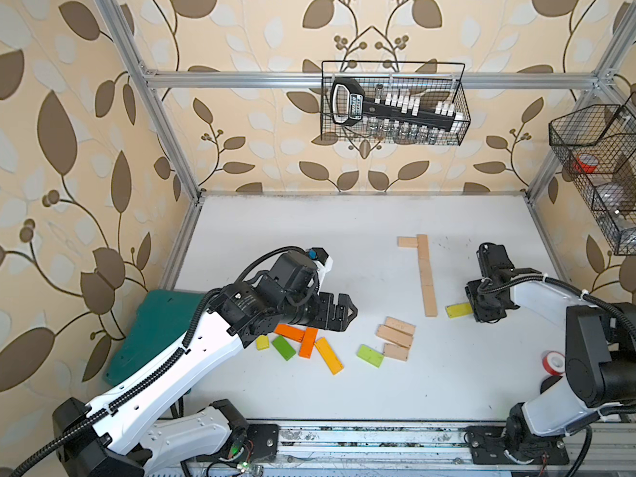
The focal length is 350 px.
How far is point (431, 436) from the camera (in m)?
0.767
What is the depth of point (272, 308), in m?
0.512
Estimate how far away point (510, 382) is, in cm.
84.6
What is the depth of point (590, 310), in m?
0.485
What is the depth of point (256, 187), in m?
1.249
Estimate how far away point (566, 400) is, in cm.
54.5
